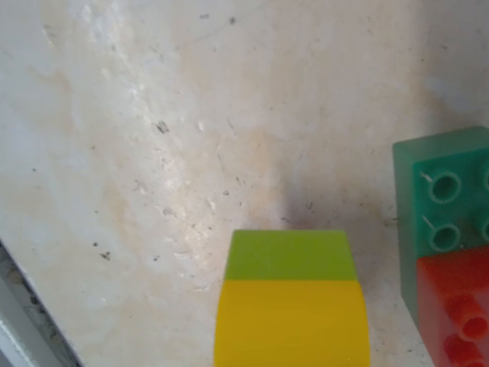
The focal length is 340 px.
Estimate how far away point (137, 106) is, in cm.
11.3
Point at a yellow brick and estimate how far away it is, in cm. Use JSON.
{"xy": [288, 336], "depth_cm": 7.2}
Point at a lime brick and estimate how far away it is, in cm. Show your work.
Pixel: (288, 255)
Edge pixels: (228, 255), (352, 255)
Span in pixels = 352 - 228 = 124 px
True span ≈ 3.1 cm
Distance from the camera = focal length · true span / span in pixels = 340 · 3.1 / 124 = 8.5 cm
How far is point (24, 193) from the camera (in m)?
0.125
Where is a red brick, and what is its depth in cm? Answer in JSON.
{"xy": [481, 310], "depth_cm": 9.7}
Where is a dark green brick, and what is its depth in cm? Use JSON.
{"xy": [463, 183], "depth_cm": 10.6}
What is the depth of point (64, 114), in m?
0.114
